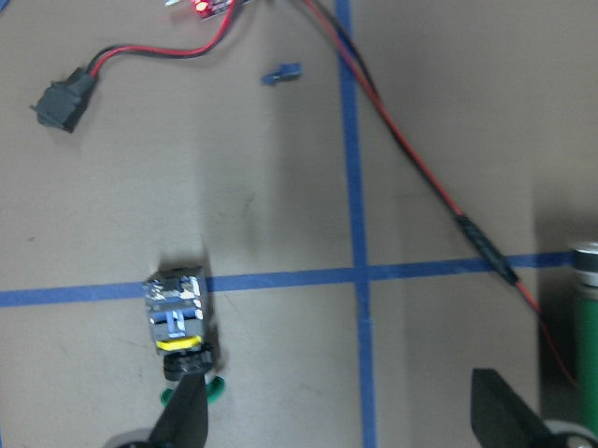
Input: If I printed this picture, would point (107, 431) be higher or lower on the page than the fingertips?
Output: lower
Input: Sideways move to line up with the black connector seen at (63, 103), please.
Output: left: 14.9 centimetres
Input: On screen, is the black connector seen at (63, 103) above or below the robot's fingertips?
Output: above
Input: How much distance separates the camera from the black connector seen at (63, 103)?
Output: 24.6 centimetres
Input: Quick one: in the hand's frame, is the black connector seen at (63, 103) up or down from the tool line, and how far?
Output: up: 11.7 centimetres
